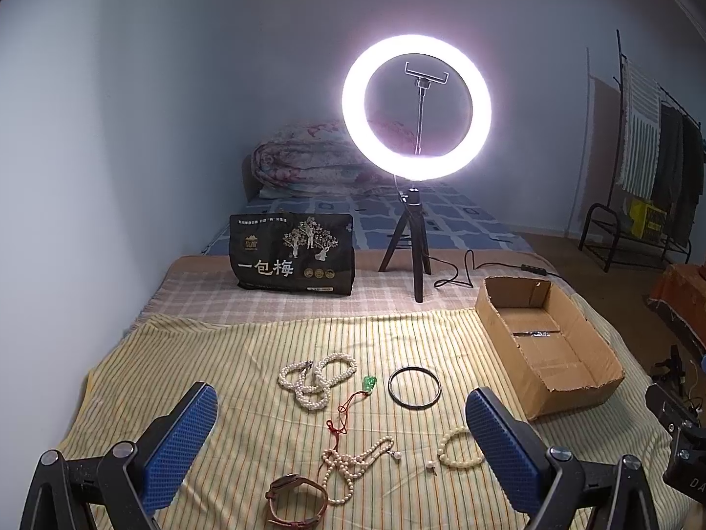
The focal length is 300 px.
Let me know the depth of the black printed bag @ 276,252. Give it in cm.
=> 54.5
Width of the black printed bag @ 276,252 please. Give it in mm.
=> 144
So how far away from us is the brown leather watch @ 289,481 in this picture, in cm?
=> 25.2
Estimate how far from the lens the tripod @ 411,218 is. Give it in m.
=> 0.524
